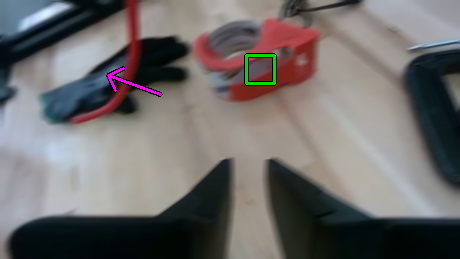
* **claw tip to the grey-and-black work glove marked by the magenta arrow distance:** 332 millimeters
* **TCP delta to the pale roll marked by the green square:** right by 23 millimeters, then up by 26 millimeters, then forward by 157 millimeters
